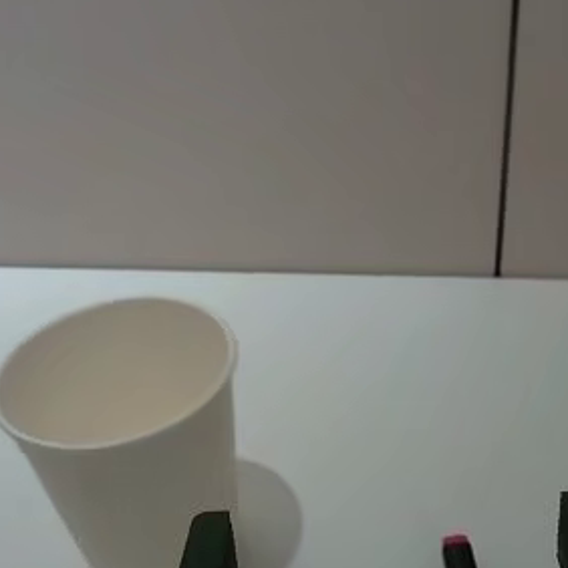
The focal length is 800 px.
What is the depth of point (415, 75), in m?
0.464
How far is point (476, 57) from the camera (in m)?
0.455
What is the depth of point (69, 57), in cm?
47.3
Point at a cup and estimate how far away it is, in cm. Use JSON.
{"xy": [115, 403], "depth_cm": 34.6}
